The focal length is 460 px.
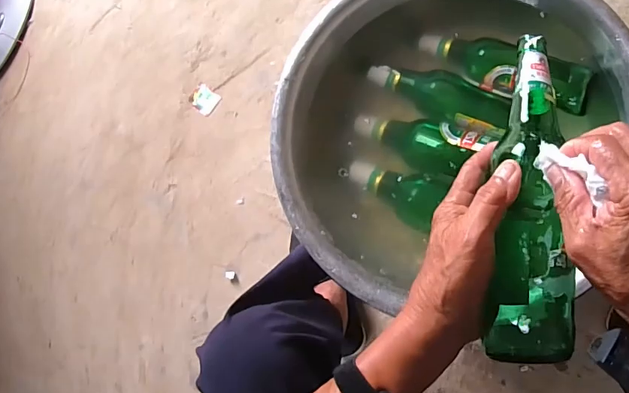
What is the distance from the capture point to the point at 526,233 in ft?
0.93

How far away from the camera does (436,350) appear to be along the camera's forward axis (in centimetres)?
29.7

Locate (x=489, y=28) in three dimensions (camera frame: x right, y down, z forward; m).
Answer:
(0.232, -0.236, 0.579)

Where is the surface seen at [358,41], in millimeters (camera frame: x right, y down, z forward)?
(53, -209, 603)

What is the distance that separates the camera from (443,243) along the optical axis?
0.30m

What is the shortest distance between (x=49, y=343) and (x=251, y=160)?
721 millimetres

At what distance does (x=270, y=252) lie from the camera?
0.87m

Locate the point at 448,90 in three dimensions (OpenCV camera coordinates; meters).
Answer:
(0.168, -0.138, 0.567)

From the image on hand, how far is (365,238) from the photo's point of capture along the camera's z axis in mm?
551

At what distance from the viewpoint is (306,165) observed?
0.56m

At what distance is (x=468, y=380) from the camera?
723 millimetres

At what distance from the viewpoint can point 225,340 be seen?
1.165ft

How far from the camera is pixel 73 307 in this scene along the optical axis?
98.1 cm
